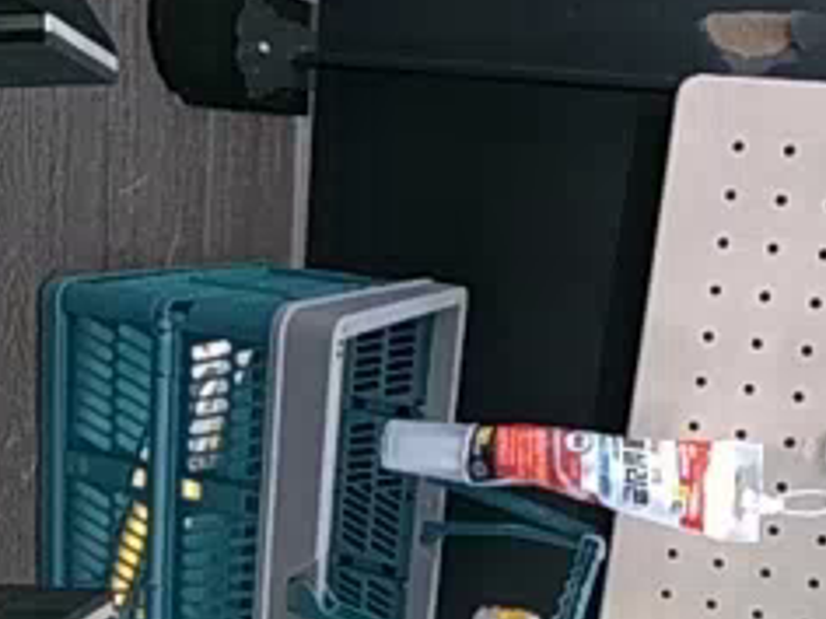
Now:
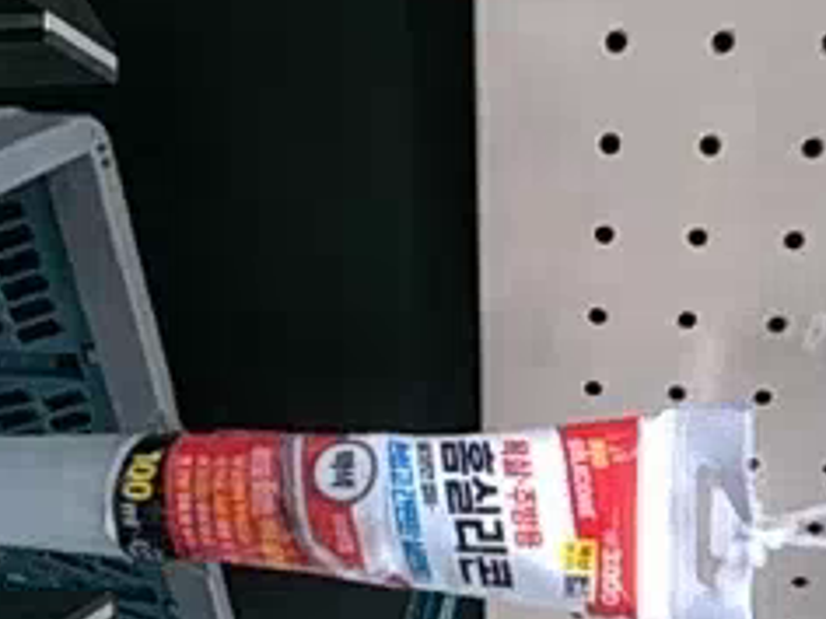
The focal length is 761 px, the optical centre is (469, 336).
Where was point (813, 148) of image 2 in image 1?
[807, 350]
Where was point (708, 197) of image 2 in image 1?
[755, 369]
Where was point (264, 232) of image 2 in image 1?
[512, 367]
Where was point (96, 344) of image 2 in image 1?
[426, 399]
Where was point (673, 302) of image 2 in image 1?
[735, 423]
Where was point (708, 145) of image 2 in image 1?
[756, 343]
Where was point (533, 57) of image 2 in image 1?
[676, 292]
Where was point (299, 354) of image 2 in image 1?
hidden
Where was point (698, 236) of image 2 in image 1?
[749, 388]
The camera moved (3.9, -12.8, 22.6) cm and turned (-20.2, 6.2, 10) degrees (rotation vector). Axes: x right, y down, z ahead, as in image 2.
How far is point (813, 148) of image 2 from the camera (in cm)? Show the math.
In image 1: (807, 350)
Lens distortion: small
With the camera's turn undone = (807, 350) rotated by (20.2, -6.2, -10) degrees = (705, 23)
Disparity in y = 23 - 148 = -125 px
Pixels from centre = 23 - 336 = -313 px
Depth = (focal length × move down - pixels from centre × move ahead) / disparity = (761 × (-12.8) - (-313) × 22.6) / (-125) = (-9740.8 - (-7073.8)) / (-125) = -2667 / (-125) = 21.3 cm
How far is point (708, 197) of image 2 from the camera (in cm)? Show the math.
In image 1: (755, 369)
Lens distortion: small
With the camera's turn undone = (755, 369) rotated by (20.2, -6.2, -10) degrees = (655, 52)
Disparity in y = 52 - 197 = -145 px
Pixels from centre = 52 - 336 = -284 px
Depth = (focal length × move down - pixels from centre × move ahead) / disparity = (761 × (-12.8) - (-284) × 22.6) / (-145) = (-9740.8 - (-6418.4)) / (-145) = -3322.4 / (-145) = 22.9 cm
